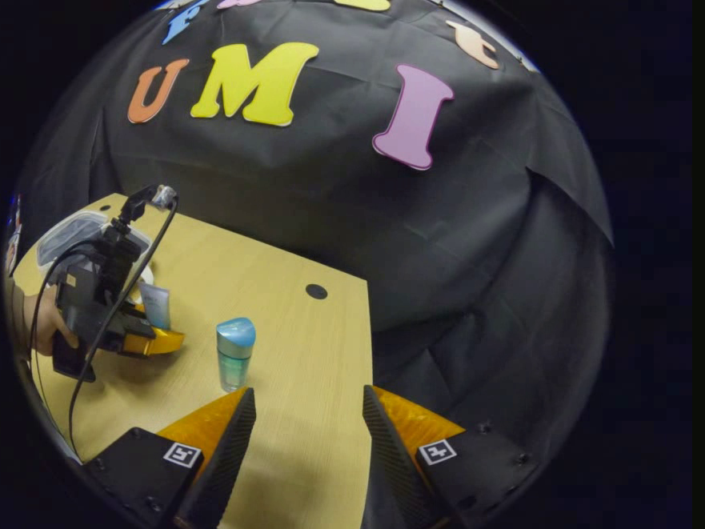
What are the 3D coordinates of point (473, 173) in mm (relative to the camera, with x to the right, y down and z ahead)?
(346, -295, 643)

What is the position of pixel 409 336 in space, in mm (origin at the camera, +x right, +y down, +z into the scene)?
(223, 297, 944)

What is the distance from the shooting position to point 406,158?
0.629 meters

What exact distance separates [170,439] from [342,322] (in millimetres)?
520

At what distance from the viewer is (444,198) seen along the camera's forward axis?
683 mm

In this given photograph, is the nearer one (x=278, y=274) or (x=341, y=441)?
(x=341, y=441)

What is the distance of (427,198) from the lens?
2.250 ft

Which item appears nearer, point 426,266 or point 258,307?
point 258,307

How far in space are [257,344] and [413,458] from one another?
41.1cm

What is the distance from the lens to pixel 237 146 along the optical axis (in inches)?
24.02

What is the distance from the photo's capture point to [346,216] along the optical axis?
71.9 centimetres

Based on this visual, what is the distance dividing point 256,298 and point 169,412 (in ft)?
1.073

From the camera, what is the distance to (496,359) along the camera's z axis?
71.3 cm

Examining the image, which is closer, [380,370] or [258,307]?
[258,307]

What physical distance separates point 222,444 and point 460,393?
0.939m

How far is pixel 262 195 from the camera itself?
2.256ft

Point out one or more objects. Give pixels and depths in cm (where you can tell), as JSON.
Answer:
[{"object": "tube", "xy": [156, 304], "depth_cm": 24.7}, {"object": "bottle", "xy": [235, 353]}, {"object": "suitcase", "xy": [68, 230]}]

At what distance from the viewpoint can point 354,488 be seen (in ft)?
0.804
